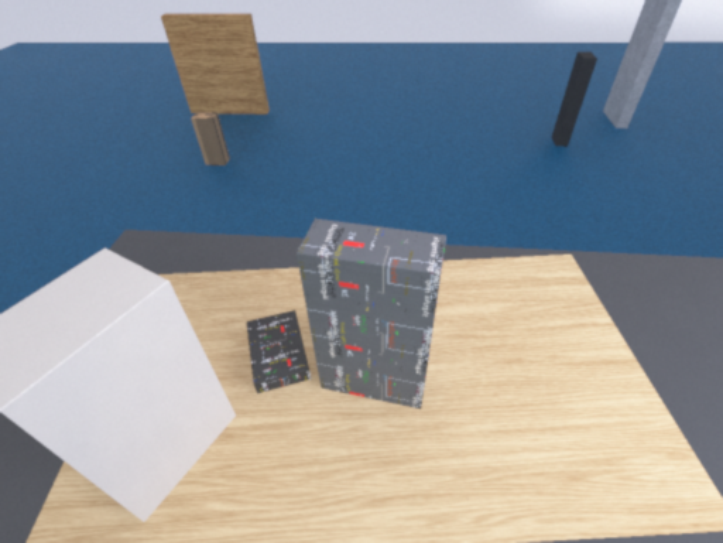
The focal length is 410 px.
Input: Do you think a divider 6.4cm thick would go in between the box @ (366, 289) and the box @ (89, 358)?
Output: Yes.
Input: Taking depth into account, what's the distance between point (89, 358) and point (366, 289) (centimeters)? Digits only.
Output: 20.4
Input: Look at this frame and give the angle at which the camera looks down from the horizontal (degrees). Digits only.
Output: 44
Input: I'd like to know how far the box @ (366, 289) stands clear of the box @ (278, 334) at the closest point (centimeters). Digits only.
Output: 1.5
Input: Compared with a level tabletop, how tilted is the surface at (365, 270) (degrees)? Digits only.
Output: 89
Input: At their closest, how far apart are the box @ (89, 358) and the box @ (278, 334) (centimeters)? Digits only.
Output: 3.3
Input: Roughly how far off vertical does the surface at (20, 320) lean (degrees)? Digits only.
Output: 90
